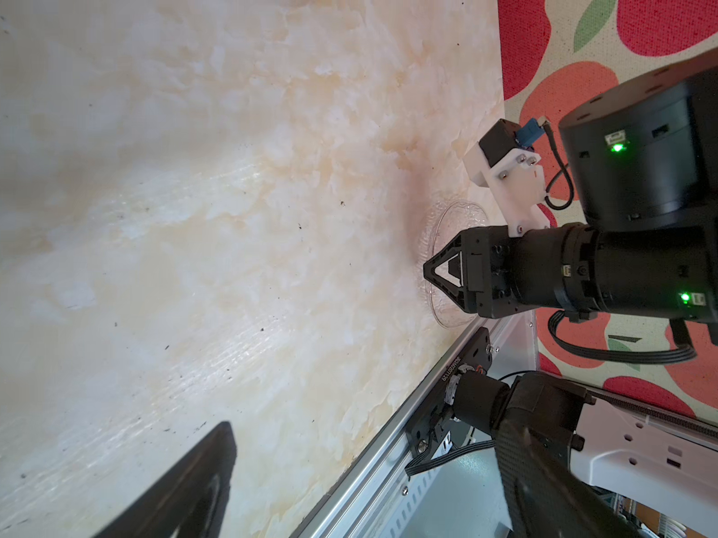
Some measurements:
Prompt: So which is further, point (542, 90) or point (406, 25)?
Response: Point (542, 90)

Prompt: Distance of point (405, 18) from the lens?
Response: 28.2cm

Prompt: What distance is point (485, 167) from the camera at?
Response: 24.9cm

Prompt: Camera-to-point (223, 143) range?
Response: 18.9cm

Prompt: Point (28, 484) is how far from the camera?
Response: 15.0cm

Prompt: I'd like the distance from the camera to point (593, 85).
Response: 40.8cm

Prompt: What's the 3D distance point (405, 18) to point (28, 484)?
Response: 40.0cm

